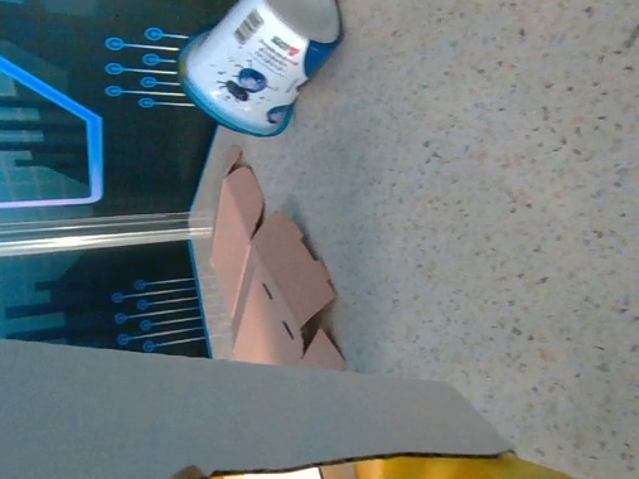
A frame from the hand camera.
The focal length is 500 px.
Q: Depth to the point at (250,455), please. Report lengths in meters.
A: Roughly 0.062 meters.
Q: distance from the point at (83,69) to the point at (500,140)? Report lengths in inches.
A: 18.9 inches
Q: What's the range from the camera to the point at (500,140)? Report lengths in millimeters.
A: Around 221 millimeters.
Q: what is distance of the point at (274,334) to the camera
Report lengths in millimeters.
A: 455 millimeters or so.
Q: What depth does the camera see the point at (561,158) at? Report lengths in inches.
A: 7.7 inches from the camera.
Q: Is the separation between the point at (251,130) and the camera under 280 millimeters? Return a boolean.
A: False
